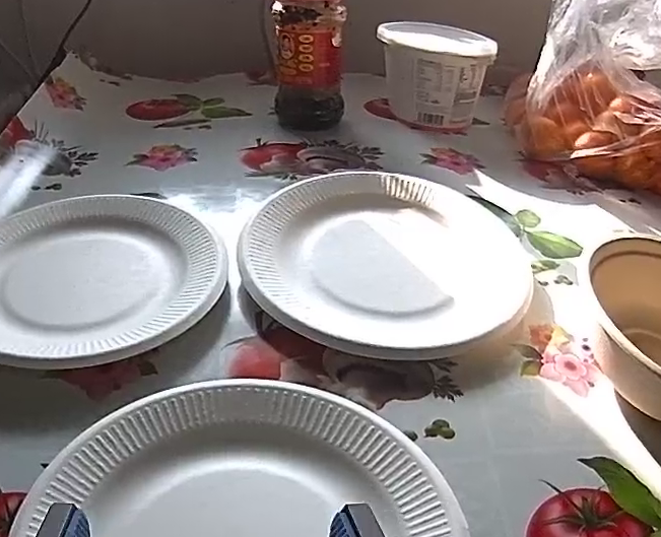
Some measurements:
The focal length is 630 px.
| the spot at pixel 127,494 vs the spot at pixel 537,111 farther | the spot at pixel 537,111 |
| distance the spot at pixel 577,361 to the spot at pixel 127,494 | 10 inches |
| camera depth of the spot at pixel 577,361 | 13 inches |
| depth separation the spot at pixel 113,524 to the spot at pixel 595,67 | 12 inches |
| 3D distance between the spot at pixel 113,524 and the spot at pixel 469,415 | 7 inches |
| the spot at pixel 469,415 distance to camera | 11 inches |
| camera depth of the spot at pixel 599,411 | 12 inches |
